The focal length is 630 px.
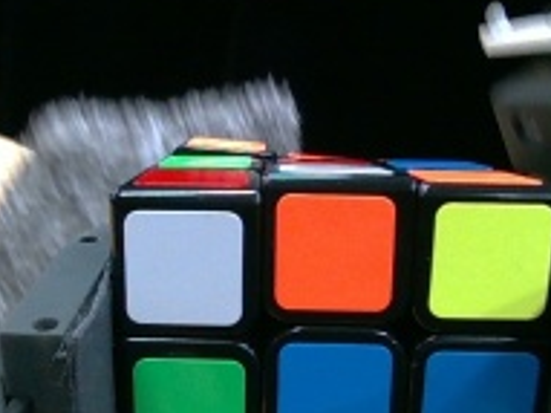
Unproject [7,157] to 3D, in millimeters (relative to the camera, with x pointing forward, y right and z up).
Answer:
(571, -246, 44)

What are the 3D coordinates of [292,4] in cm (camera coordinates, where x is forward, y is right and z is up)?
(119.1, 3.0, 37.0)

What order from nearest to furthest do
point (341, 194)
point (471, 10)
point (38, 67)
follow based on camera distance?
point (341, 194) < point (471, 10) < point (38, 67)

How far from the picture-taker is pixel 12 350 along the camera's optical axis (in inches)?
2.88

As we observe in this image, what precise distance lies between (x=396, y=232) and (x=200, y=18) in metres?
1.228

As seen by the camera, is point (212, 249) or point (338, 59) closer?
point (212, 249)

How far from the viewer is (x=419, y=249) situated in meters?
0.088

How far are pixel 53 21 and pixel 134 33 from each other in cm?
18.4

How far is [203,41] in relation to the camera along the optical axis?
1260 mm

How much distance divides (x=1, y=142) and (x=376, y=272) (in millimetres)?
591

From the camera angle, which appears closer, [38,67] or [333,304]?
[333,304]

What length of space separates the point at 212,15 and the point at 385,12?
0.331 metres

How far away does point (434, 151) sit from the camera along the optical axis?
117.3cm

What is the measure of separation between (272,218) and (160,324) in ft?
0.075

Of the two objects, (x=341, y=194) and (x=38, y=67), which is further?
(x=38, y=67)

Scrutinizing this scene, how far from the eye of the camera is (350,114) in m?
1.210

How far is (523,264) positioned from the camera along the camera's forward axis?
89mm

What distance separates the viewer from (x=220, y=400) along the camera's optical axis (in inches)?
3.63

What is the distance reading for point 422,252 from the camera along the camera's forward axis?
0.088 metres

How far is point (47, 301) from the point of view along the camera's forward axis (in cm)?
8.1

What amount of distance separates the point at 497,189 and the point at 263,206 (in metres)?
0.033

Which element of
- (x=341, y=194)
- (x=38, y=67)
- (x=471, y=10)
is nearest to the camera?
(x=341, y=194)

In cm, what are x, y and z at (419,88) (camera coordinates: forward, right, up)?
(115.9, 25.9, 21.1)
